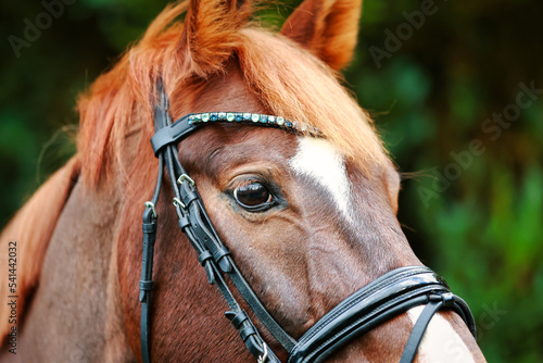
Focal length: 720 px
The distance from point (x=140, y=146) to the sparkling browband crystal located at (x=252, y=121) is 14.4 centimeters.
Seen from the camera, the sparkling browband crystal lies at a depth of 75.1 centimeters.
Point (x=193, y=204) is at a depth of 73.9 centimeters.
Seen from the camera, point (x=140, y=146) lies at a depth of 81.3 centimeters.
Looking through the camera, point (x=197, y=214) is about 73.3 centimeters away.
